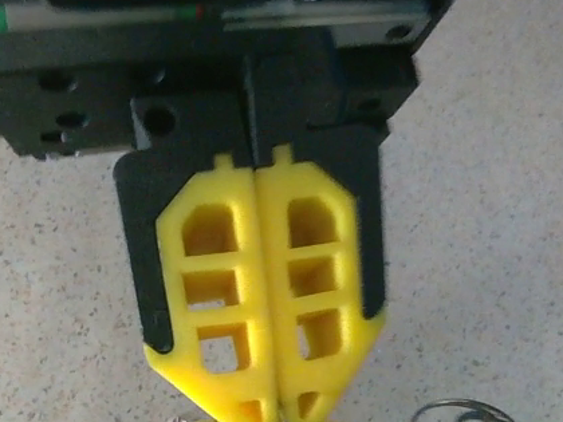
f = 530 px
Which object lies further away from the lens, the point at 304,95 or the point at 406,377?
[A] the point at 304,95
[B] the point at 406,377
[B] the point at 406,377
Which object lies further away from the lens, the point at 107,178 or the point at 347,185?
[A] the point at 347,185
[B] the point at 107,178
[B] the point at 107,178
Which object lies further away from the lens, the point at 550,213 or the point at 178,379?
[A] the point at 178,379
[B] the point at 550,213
[B] the point at 550,213
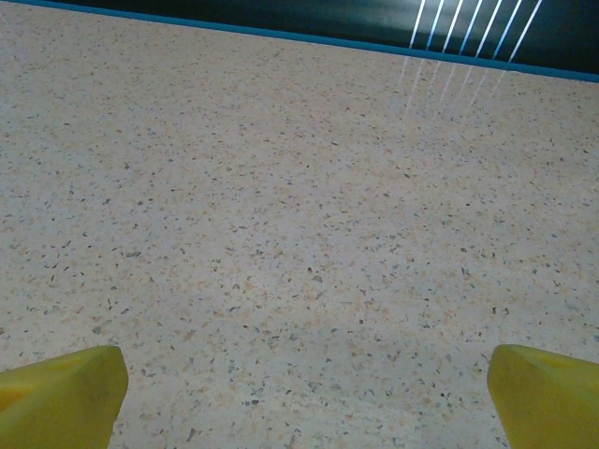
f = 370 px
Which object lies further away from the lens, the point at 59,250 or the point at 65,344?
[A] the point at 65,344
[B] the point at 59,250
[B] the point at 59,250
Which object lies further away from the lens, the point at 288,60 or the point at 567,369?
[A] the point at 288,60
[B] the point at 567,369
[A] the point at 288,60
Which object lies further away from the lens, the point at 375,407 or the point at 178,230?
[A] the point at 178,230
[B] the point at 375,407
[A] the point at 178,230
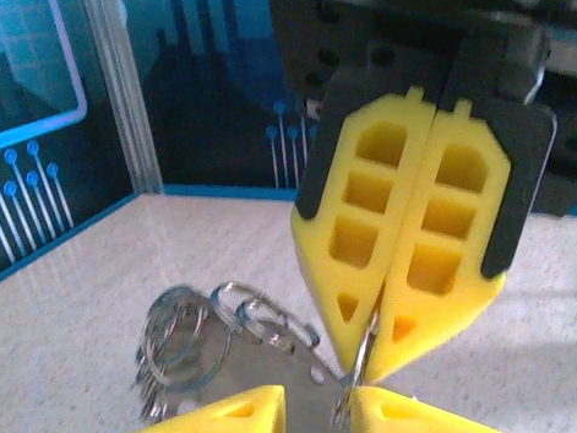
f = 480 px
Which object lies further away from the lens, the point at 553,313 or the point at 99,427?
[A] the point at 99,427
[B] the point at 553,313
[B] the point at 553,313
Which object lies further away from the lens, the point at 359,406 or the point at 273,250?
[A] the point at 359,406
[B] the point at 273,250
[B] the point at 273,250
